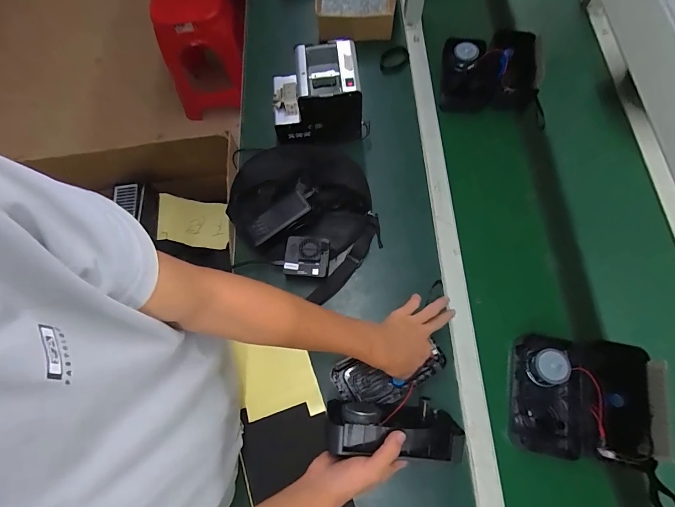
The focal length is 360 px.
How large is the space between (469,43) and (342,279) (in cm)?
59.0

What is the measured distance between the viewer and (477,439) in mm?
580

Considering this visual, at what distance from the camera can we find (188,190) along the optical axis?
1.16m

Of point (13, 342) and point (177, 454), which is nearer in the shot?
point (13, 342)

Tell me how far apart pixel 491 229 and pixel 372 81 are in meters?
0.43

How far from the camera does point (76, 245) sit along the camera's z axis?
237 mm

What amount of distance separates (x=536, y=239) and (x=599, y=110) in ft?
0.91

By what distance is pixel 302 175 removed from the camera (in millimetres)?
709

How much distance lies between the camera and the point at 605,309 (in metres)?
0.73

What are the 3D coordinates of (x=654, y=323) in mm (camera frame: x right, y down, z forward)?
(586, 129, 671)

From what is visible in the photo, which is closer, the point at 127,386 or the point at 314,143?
the point at 127,386

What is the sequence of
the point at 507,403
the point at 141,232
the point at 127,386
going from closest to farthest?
the point at 127,386 → the point at 141,232 → the point at 507,403

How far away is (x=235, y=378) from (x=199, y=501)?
6.49 inches

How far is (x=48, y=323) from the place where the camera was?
221mm

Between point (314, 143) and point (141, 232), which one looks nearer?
point (141, 232)

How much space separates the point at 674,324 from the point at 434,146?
0.54 metres

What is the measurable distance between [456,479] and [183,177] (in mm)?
1043

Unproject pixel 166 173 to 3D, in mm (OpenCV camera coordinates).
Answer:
(-519, -242, 1098)

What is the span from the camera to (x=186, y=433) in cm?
34.7

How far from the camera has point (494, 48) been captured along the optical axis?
0.76m

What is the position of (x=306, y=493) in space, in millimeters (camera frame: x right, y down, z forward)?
(-36, 280, 423)

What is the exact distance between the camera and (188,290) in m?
0.35

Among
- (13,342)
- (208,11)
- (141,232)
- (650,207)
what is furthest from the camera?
(208,11)
